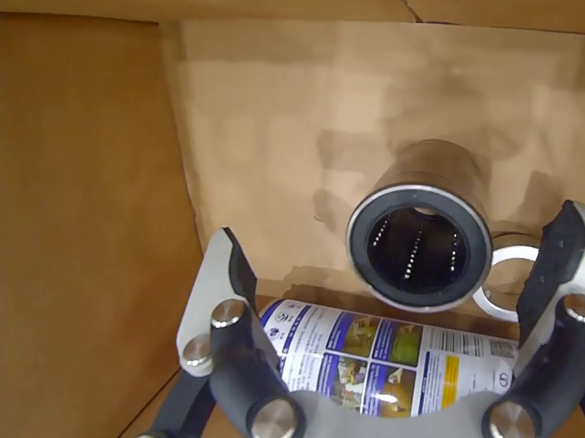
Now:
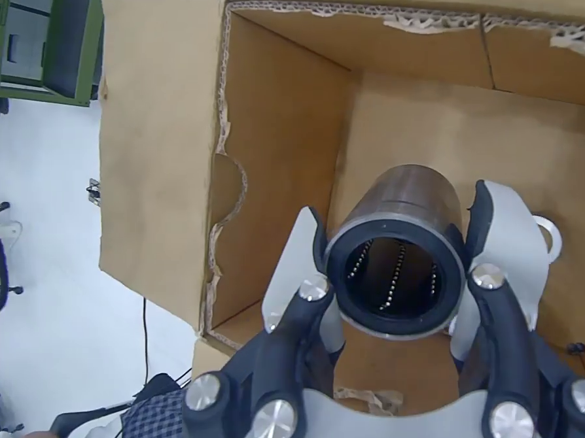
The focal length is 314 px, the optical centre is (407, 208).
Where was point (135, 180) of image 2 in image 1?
out of view
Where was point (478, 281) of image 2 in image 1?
moved
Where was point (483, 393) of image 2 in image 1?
on the gripper
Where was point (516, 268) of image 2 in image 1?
moved
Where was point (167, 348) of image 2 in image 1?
hidden
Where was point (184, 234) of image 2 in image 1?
out of view
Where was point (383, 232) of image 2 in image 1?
moved
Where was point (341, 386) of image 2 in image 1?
out of view
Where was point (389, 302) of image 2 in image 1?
moved
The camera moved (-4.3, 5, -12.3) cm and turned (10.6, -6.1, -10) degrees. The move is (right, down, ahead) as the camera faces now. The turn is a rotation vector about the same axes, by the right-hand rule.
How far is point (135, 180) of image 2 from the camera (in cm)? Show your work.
Match in image 1: out of view, so can't triangulate
Depth by eye ≈ 22.0 cm
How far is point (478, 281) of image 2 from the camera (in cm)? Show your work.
Match in image 1: it moved, so can't triangulate
Depth by eye ≈ 8.8 cm
